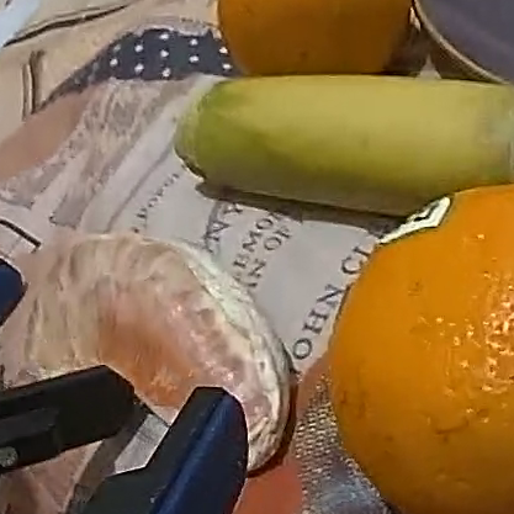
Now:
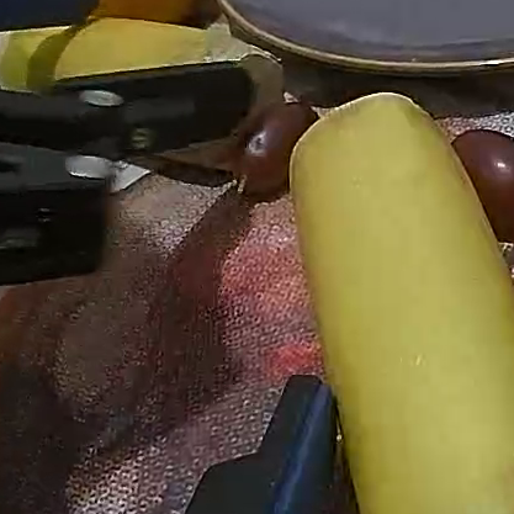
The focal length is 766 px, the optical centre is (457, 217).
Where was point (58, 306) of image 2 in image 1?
hidden
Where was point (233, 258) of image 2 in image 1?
out of view
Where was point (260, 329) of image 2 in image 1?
out of view
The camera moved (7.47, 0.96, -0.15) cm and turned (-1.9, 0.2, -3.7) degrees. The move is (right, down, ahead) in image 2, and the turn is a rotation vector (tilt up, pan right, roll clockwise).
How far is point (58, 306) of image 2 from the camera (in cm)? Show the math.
Same point in image 1: hidden, so can't triangulate
Depth ≈ 16.9 cm
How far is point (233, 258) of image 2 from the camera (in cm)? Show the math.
Same point in image 1: out of view, so can't triangulate
Depth ≈ 17.2 cm
